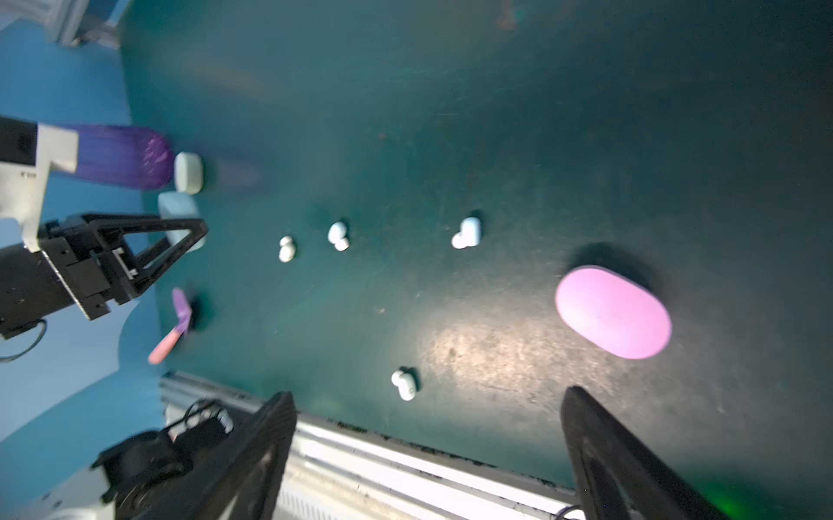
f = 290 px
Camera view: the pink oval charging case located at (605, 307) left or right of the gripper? right
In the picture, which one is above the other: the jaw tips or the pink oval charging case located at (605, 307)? the pink oval charging case located at (605, 307)
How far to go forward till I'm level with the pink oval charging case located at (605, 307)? 0.074 metres
